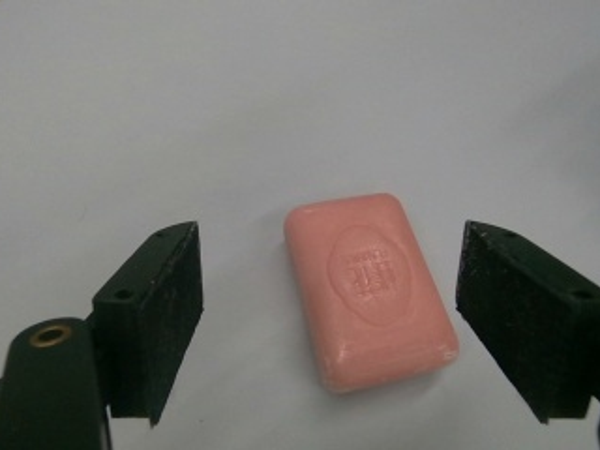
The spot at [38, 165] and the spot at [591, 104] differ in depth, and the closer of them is the spot at [38, 165].
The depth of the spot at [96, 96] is 23.6 cm.
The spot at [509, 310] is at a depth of 8.4 cm.
